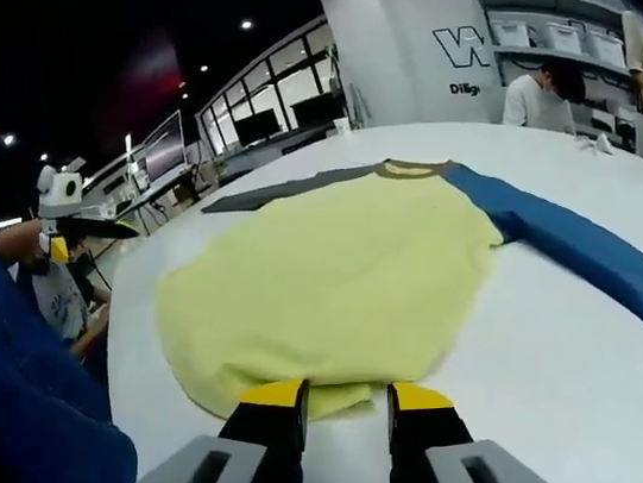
How far away from the viewer does point (388, 113) sit, in millimeters?
2395
Work out how far point (161, 186) is from the camera's viewpoint. (Unit: millimeters)
844
need distance point (161, 186) to point (529, 261)
(Unit: millimeters)
1099
Depth of point (404, 108) from the viewer, in millimeters?
2282
What's the depth of point (529, 261) in this frame, in millimeters?
149
Give me the depth of point (422, 293). (Unit: millimeters)
154
